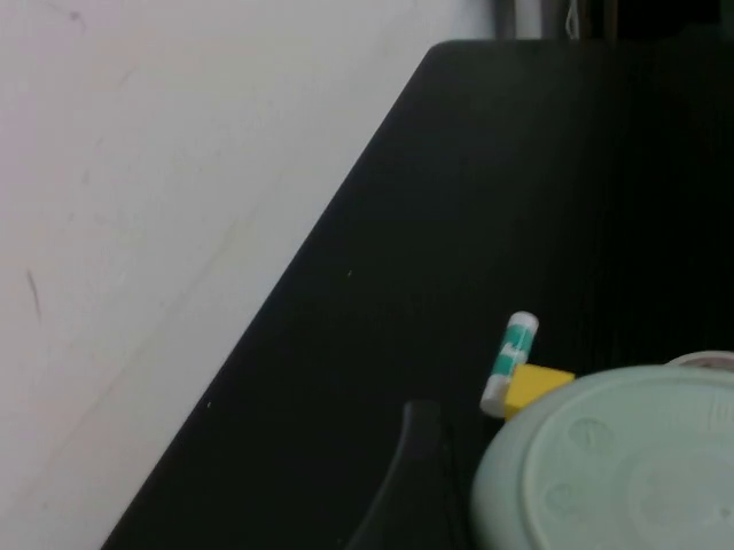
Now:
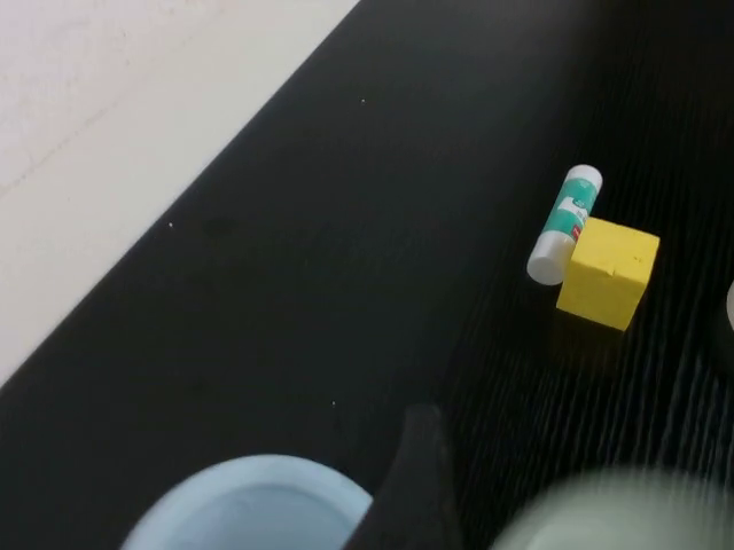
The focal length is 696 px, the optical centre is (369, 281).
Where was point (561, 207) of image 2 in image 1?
[503, 353]
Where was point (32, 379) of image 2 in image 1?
out of view
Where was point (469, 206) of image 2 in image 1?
[437, 354]
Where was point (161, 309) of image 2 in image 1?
[204, 477]
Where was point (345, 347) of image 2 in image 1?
[347, 492]
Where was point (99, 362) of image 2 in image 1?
[162, 528]
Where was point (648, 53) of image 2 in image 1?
[578, 190]
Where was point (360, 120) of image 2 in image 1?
[348, 287]
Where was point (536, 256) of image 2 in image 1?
[485, 397]
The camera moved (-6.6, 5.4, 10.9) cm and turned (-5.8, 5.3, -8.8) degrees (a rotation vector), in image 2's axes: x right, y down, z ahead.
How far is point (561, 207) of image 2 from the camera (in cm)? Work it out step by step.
Match in image 1: (503, 353)
Lens distortion: small
With the camera's turn undone = (503, 353) rotated by (5.8, -5.3, 8.8) degrees = (430, 296)
Shift in x = 430 − 561 = -131 px
Pixels from centre = 430 − 369 = 61 px
Depth = (focal length × move right − pixels from centre × move ahead) ÷ shift = (696 × (-6.6) − 61 × 10.9) ÷ (-131) = (-4593.6 − 664.9) ÷ (-131) = -5258.5 ÷ (-131) = 40.1 cm
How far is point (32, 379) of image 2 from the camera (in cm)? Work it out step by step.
Match in image 1: out of view, so can't triangulate
Depth by eye ≈ 39.4 cm
